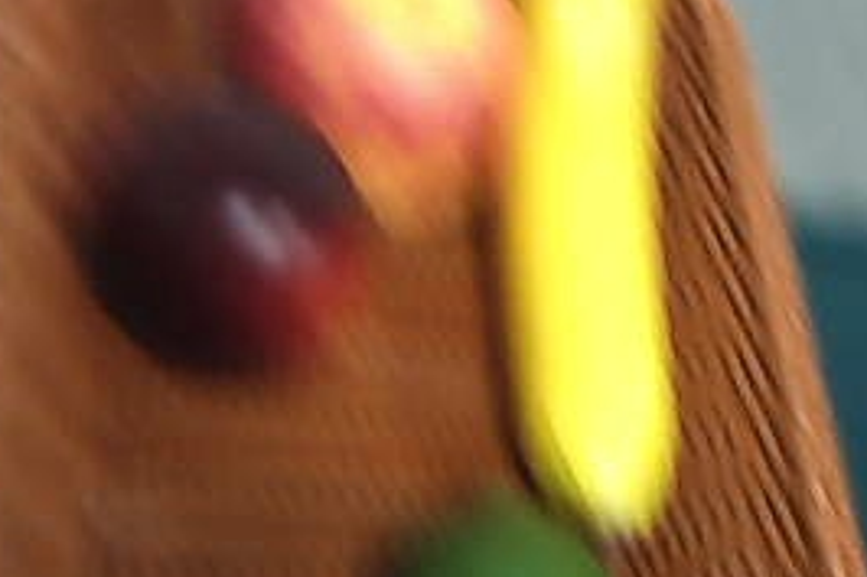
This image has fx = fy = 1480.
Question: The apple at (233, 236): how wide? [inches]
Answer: Approx. 2.2 inches

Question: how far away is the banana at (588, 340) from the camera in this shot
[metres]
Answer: Approx. 0.363 metres

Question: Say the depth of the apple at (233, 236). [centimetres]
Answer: Approx. 31.6 centimetres

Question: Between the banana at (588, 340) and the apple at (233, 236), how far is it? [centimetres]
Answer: Approx. 8.9 centimetres

